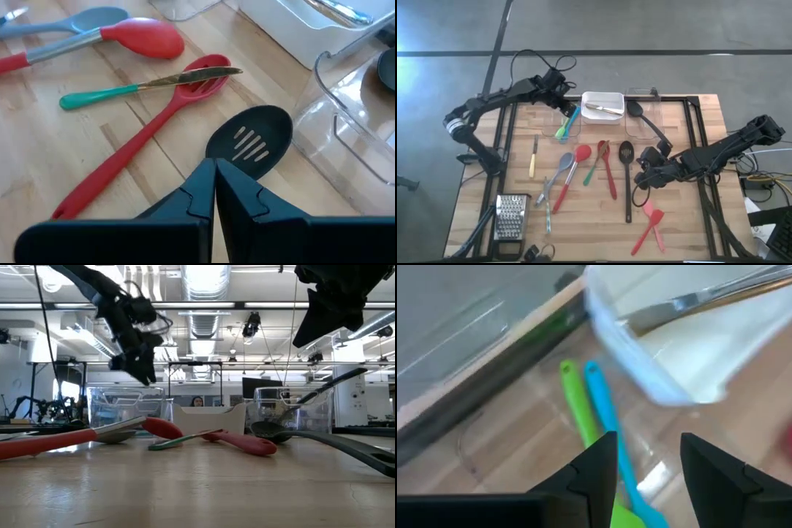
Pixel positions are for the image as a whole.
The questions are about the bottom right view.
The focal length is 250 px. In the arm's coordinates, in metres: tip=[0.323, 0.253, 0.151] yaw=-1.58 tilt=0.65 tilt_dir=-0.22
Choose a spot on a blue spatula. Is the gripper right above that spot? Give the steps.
Blue spatula: pixel (603, 405)
Going straight down, the gripper lands at: (616, 458)
Offset right in the image ≈ -0.013 m
Offset up in the image ≈ 0.047 m
Image right, in the arm's axes = (cos(yaw), sin(yaw)) = (cos(-1.58), sin(-1.58)) = (-0.009, -1.000)
Image up, in the arm's axes = (-sin(yaw), cos(yaw)) = (1.000, -0.009)
Move = offset right × image right + offset up × image up = -0.013 × (-0.009, -1.000) + 0.047 × (1.000, -0.009) = (0.047, 0.013) m
New position = tip + move = (0.323, 0.253) + (0.047, 0.013) = (0.370, 0.266) m
Length of the move = √(0.047² + 0.013²) = 0.049 m
Lined up (within 0.02 m)? 0.049 ≥ 0.02, so no
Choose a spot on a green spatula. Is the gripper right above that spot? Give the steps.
Green spatula: pixel (576, 400)
Going straight down, the gripper lands at: (616, 458)
Offset right in the image ≈ -0.038 m
Offset up in the image ≈ 0.050 m
Image right, in the arm's axes = (cos(yaw), sin(yaw)) = (cos(-1.58), sin(-1.58)) = (-0.009, -1.000)
Image up, in the arm's axes = (-sin(yaw), cos(yaw)) = (1.000, -0.009)
Move = offset right × image right + offset up × image up = -0.038 × (-0.009, -1.000) + 0.050 × (1.000, -0.009) = (0.050, 0.038) m
New position = tip + move = (0.323, 0.253) + (0.050, 0.038) = (0.373, 0.291) m
Length of the move = √(0.050² + 0.038²) = 0.063 m
Lined up (within 0.02 m)? 0.063 ≥ 0.02, so no
